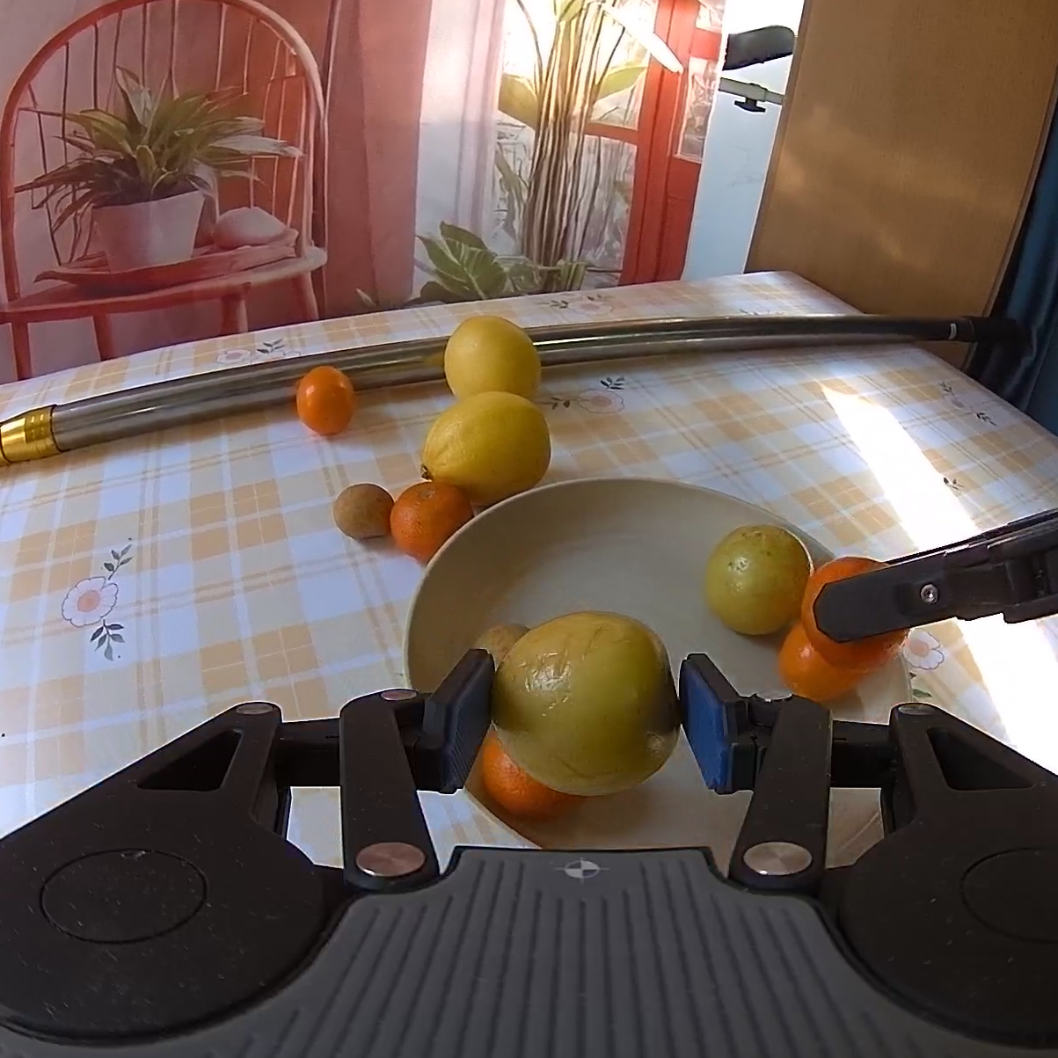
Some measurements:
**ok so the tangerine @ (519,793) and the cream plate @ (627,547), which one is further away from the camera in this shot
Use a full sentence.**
Measured from the camera, the farther of the tangerine @ (519,793) and the cream plate @ (627,547) is the cream plate.

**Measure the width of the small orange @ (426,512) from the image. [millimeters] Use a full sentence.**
For the small orange @ (426,512), the width is 36 millimeters.

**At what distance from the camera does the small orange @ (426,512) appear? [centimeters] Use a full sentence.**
The small orange @ (426,512) lies at roughly 27.8 centimeters from the camera.

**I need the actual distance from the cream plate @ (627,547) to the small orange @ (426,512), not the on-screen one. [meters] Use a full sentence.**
Going straight from the cream plate @ (627,547) to the small orange @ (426,512) covers 0.094 meters.

